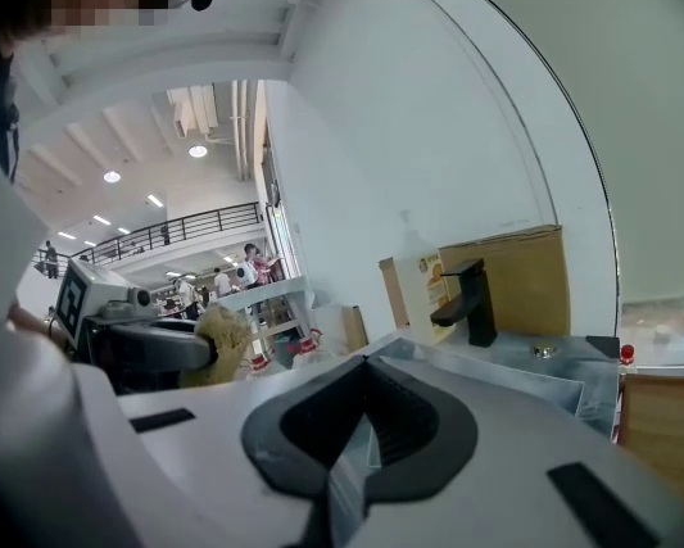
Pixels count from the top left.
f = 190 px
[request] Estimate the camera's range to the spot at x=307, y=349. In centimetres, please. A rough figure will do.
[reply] 94 cm
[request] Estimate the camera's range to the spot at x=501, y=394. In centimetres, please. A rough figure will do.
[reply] 24 cm
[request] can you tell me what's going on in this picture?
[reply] it's a fisheye view past a gripper's dark jaws toward a sink by a white wall, with another gripper holding something yellowish-brown on the left and people in a big hall behind.
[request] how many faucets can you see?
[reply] just one
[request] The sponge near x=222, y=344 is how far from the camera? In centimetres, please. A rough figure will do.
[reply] 14 cm
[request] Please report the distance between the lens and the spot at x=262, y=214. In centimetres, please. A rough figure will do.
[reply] 569 cm
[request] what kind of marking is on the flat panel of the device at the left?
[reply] it has a black and white square, blocky marker on it.
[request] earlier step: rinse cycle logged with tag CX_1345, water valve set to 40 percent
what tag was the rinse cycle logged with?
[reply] CX_1345
